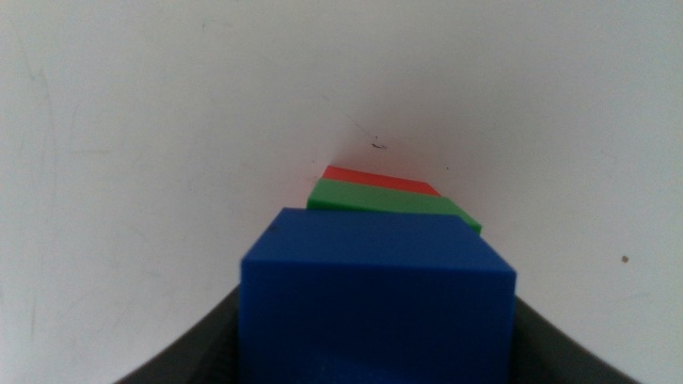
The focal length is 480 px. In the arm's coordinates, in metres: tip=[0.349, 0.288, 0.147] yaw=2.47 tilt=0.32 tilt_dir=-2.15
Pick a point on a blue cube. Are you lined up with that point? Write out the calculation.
Blue cube: at (379, 288)
Spot straight below the gripper: (364, 324)
Gap right in the image ~ 0.003 m
Gap up in the image ~ 0.016 m
Image right, in the arm's axes = (cos(yaw), sin(yaw)) = (cos(2.47), sin(2.47)) = (-0.783, 0.622)
Image up, in the arm's axes = (-sin(yaw), cos(yaw)) = (-0.622, -0.783)
Move = gap right * image right + gap up * image up = 0.003 * (-0.783, 0.622) + 0.016 * (-0.622, -0.783) = (-0.012, -0.011) m
Target = tip + move = (0.349, 0.288) + (-0.012, -0.011) = (0.337, 0.277) m
Distance to move = sqrt((-0.012)**2 + (-0.011)**2) = 0.016 m
Lined up (within 0.02 m)? 0.016 < 0.02, so yes
